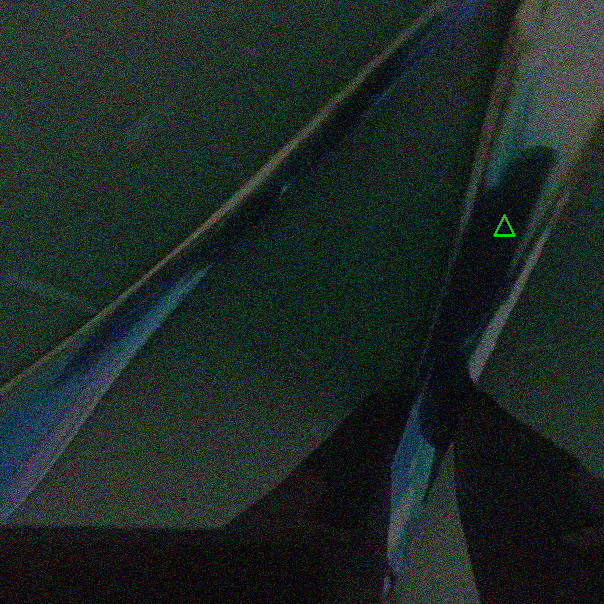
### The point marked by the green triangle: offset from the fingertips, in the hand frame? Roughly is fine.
Head 10 mm to the right, 39 mm up and 13 mm back.

